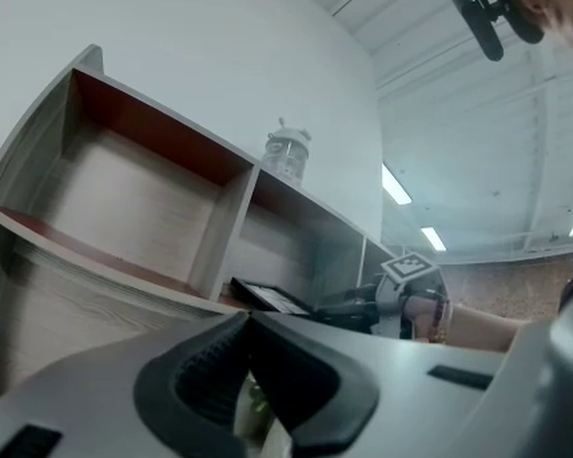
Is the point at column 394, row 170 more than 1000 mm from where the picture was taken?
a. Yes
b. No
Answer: a.
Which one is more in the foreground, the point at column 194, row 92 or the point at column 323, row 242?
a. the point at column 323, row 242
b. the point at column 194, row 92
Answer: b.
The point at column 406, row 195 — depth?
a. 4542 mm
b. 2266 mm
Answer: b.
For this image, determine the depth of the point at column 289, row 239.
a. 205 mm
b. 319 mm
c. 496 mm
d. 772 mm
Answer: c.
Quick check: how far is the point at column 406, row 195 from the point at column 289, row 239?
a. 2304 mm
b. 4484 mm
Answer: a.
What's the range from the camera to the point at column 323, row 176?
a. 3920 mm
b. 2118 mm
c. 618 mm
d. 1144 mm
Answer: c.
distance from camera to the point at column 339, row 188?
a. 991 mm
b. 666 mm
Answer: b.
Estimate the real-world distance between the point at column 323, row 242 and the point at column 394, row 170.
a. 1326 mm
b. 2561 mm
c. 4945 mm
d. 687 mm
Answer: b.
